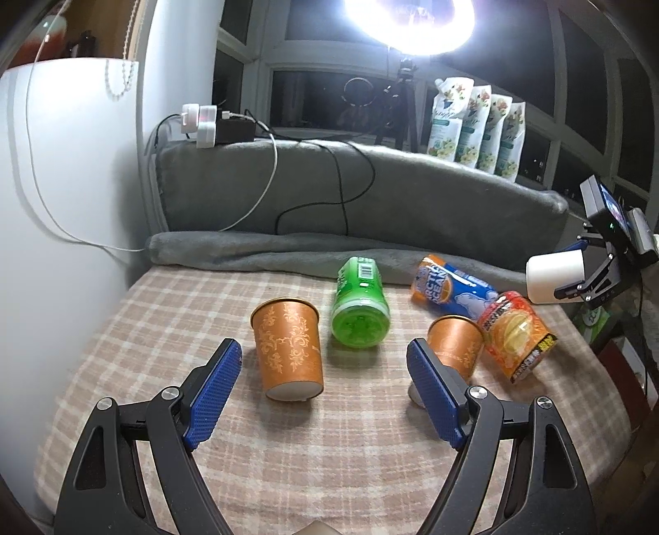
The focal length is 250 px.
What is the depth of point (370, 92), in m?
0.905
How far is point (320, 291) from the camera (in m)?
0.372
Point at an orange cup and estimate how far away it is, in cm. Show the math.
Pixel: (288, 350)
Edge pixels: (256, 352), (320, 347)
Span in pixels = sqrt((320 - 256)^2 + (352 - 347)^2) = 64 px
Actual span: about 5.8 cm
Distance = focal length * actual span / span in pixels = 250 * 5.8 / 64 = 22.7 cm
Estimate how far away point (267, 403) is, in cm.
21.5
